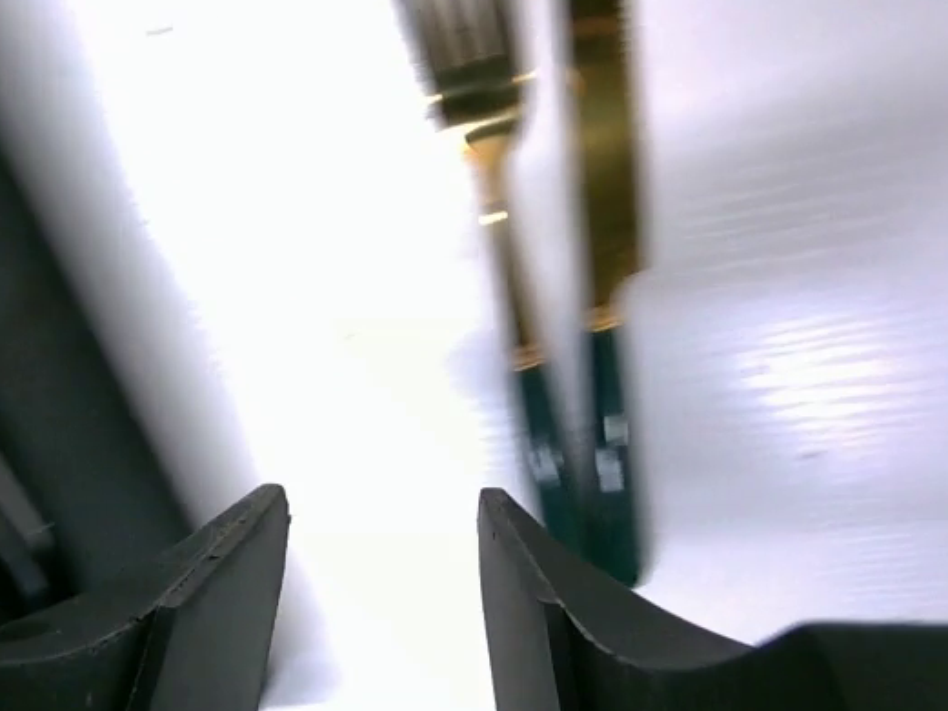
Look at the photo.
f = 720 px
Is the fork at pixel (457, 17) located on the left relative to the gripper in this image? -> no
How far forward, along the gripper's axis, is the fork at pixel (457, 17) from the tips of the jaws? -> 0.091 metres
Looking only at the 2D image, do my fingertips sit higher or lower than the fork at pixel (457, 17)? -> lower
